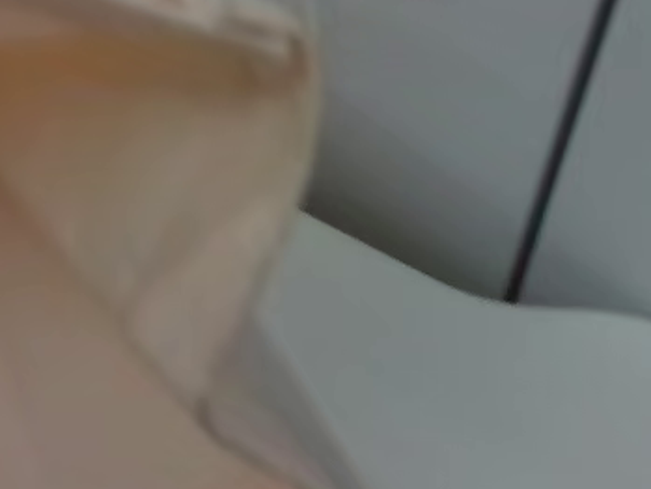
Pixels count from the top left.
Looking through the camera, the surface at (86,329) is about 11.5 in away.
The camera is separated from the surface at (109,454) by 10.5 in.
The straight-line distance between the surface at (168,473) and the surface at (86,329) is 1.9 in.
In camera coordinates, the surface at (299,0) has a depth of 12.9 in.
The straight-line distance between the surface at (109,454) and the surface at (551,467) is 4.2 in.
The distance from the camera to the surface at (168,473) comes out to 10.5 in.
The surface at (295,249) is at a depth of 12.6 in.
